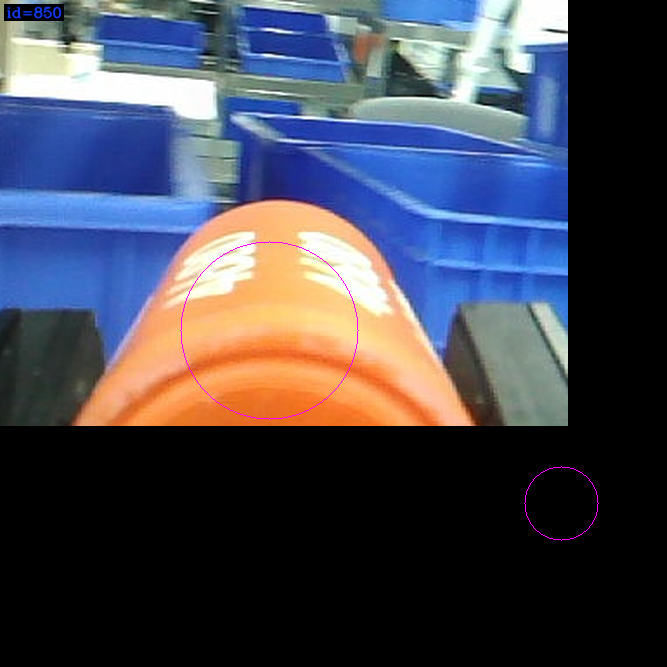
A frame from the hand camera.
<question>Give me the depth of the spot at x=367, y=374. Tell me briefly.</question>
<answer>About 0.086m.</answer>
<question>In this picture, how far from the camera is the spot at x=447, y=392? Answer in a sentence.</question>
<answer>It's roughly 0.091m from the lens.</answer>
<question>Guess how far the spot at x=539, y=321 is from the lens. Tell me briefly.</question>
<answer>Depth: 0.112m.</answer>
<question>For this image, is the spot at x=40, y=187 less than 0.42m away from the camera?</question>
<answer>No</answer>
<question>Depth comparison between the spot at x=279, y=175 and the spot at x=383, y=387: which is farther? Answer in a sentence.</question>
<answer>The spot at x=279, y=175, it's more distant.</answer>
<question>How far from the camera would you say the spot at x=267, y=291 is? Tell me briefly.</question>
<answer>Approximately 0.103m.</answer>
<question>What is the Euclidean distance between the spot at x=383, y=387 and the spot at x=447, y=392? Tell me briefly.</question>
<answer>Roughly 0.009m in a straight line.</answer>
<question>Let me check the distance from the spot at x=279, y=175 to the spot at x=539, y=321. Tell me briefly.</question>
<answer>roughly 0.773m</answer>
